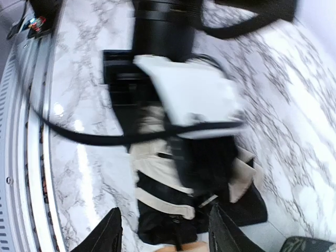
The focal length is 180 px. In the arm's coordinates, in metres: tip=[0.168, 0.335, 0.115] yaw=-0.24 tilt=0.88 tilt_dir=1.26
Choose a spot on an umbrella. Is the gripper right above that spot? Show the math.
Umbrella: at (168, 189)
Where the gripper would land: (159, 212)
Offset right in the picture ≈ 0.008 m
Offset up in the picture ≈ 0.019 m
Picture right, in the arm's axes = (cos(yaw), sin(yaw)) = (cos(-0.24), sin(-0.24)) = (0.971, -0.238)
Picture up, in the arm's axes = (-sin(yaw), cos(yaw)) = (0.238, 0.971)
Move = offset right × picture right + offset up × picture up = 0.008 × (0.971, -0.238) + 0.019 × (0.238, 0.971) = (0.012, 0.017) m
Target = tip + move = (0.168, 0.335) + (0.012, 0.017) = (0.180, 0.352) m
Length of the move = √(0.012² + 0.017²) = 0.021 m
Lined up (within 0.02 m)? 0.021 ≥ 0.02, so no
